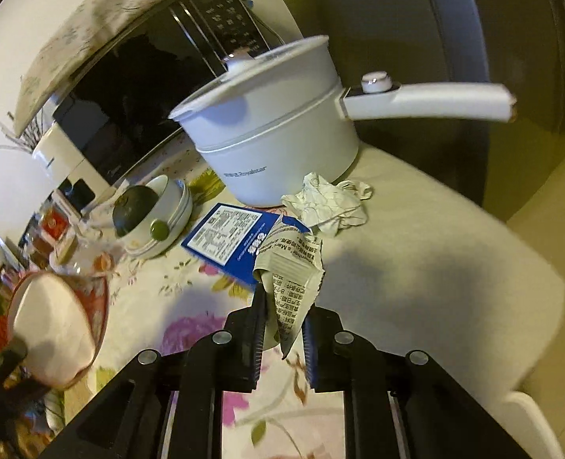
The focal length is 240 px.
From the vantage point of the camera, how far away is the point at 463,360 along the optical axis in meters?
0.123

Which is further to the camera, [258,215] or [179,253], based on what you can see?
[179,253]

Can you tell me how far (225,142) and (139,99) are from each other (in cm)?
28.1

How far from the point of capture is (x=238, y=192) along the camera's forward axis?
319 mm

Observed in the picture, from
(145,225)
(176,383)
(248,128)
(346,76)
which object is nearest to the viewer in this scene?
(176,383)

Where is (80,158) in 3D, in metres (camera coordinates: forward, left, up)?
(0.456, 0.530, 0.189)

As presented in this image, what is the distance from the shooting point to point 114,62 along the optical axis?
288 mm

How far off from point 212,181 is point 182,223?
0.129 metres

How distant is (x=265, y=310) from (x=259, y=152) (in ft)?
0.639

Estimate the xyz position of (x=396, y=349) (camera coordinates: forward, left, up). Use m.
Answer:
(0.157, -0.087, -0.092)

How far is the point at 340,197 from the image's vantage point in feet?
0.775

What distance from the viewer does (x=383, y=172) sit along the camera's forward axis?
0.288 meters

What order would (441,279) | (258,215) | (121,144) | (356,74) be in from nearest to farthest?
(441,279) → (258,215) → (121,144) → (356,74)

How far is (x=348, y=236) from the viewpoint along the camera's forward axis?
250mm

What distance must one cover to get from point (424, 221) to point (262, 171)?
0.602ft

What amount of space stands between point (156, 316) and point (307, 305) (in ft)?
0.976

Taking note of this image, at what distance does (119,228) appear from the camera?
0.365 metres

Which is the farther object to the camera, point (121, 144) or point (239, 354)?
point (121, 144)

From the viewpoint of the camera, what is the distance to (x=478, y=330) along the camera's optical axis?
130 millimetres

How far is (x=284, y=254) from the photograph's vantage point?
0.337 ft

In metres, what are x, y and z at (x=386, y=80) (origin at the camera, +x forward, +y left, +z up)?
(0.209, -0.111, 0.160)

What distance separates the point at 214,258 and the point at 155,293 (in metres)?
0.144

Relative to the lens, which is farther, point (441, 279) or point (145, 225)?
point (145, 225)
